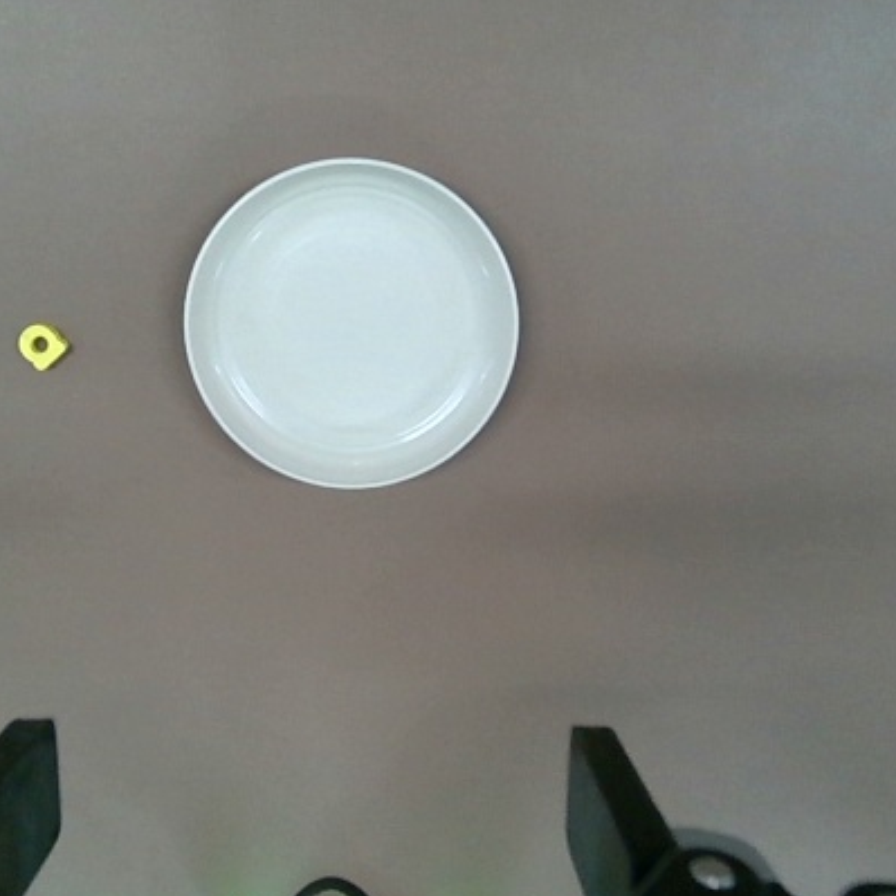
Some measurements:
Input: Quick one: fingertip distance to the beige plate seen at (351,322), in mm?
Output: Approximately 393 mm
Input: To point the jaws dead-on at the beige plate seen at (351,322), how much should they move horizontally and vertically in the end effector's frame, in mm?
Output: 2 mm left / 81 mm up
